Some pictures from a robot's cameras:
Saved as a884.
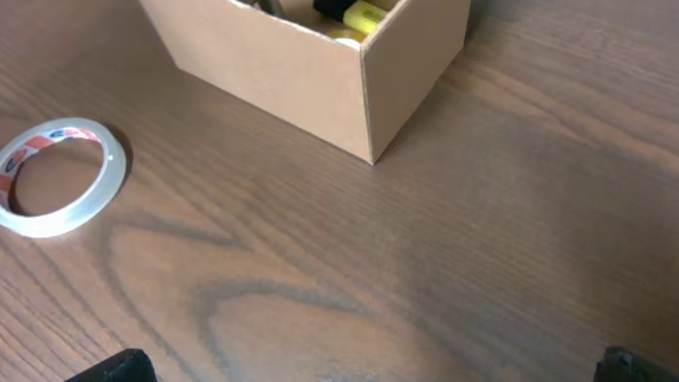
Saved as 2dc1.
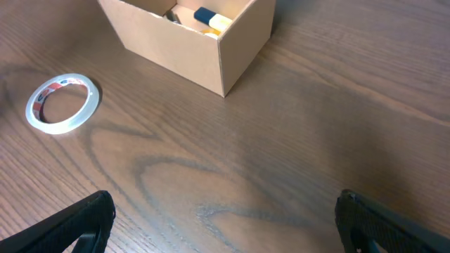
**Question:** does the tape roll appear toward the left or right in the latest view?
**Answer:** left

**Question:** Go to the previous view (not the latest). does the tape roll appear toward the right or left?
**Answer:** left

